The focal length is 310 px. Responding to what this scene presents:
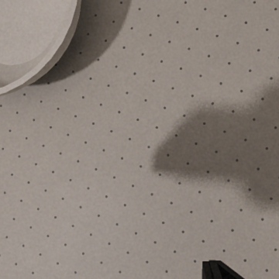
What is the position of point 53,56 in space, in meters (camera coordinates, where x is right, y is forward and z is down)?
(-0.041, 0.152, -0.039)

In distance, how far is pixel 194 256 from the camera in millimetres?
166

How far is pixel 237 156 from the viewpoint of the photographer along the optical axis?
16.3 cm

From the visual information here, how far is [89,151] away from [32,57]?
6.4 cm

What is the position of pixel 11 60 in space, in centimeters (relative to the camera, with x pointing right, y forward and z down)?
(-7.5, 19.0, -4.7)

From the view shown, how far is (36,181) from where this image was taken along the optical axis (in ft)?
0.616

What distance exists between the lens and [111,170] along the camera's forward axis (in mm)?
178

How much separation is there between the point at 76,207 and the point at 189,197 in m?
0.065

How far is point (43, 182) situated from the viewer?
187 millimetres

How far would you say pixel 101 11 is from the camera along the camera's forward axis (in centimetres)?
18.3

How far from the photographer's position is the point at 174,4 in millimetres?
173

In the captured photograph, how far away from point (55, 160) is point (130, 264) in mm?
73

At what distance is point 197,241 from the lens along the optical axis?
6.53 inches

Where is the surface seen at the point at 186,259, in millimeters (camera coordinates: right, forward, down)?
(25, 167, 65)

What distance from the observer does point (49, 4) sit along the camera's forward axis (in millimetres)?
186
